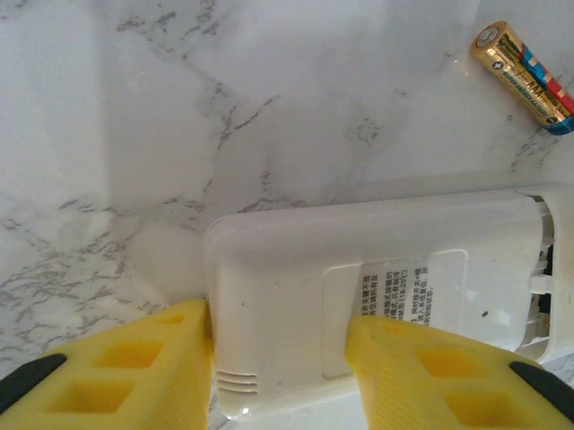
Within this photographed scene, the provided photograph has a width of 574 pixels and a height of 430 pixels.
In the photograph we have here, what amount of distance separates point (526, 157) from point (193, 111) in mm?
105

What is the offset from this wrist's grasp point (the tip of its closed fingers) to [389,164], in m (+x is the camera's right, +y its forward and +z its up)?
(0.028, 0.004, 0.044)

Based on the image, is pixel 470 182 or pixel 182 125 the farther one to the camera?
pixel 470 182

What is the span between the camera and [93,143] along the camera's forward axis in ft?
0.252

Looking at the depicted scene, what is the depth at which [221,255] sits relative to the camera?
78mm

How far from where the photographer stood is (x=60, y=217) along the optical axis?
78mm

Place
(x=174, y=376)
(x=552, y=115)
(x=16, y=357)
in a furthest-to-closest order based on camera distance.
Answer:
(x=552, y=115)
(x=16, y=357)
(x=174, y=376)

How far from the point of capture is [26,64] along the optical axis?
0.230 ft

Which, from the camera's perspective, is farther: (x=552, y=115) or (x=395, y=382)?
(x=552, y=115)

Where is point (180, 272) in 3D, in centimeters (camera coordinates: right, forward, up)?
(-2.7, 8.9, -1.5)

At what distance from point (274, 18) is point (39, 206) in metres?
0.068

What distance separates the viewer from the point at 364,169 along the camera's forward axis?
0.320 ft

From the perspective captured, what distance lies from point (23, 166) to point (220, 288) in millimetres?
49

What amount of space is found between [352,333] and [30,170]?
8.2 centimetres

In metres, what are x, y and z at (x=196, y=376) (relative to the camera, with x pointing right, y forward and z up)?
(-0.019, 0.075, -0.035)

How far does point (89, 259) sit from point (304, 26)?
0.248ft

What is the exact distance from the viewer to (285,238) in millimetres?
79

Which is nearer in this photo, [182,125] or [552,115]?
[182,125]

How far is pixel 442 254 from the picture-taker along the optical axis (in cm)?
9.0

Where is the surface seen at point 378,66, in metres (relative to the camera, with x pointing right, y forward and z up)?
(0.024, 0.092, 0.039)

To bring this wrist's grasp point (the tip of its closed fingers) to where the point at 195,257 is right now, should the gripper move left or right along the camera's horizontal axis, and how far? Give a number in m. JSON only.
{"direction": "left", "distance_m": 0.024}

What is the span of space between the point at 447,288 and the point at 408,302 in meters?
0.012

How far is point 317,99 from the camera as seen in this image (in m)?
0.089

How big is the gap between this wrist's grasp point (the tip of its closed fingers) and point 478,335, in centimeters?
5.5

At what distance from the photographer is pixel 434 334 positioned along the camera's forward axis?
7.4 cm

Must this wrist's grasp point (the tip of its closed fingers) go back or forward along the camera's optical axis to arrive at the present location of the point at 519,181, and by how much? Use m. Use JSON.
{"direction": "forward", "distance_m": 0.020}

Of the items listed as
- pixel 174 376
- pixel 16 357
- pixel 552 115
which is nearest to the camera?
pixel 174 376
